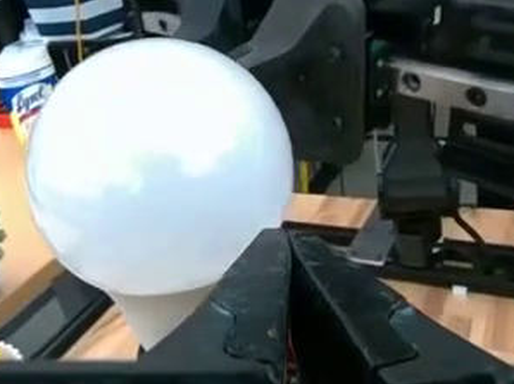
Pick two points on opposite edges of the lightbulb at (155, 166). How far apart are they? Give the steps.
Real span ≈ 5.8 cm
Edge pixels: (62, 260), (249, 73)
Span in the image = √((249 - 62)² + (260 - 73)²) = 264 px
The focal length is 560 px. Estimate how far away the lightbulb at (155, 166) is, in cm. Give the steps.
Distance = focal length · real span / span in the image = 560 · 5.8 / 264 = 12.3 cm
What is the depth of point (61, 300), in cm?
76.3
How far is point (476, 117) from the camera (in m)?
0.155
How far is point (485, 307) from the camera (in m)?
0.613
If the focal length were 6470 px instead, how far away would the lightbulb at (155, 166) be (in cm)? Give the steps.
Distance = focal length · real span / span in the image = 6470 · 5.8 / 264 = 142.1 cm
